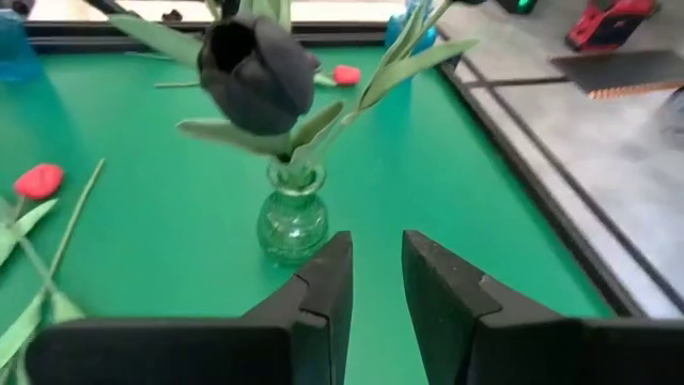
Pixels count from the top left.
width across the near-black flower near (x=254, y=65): 3.5 centimeters
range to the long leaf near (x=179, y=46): 19.1 centimeters
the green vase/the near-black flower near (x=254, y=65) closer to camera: the near-black flower
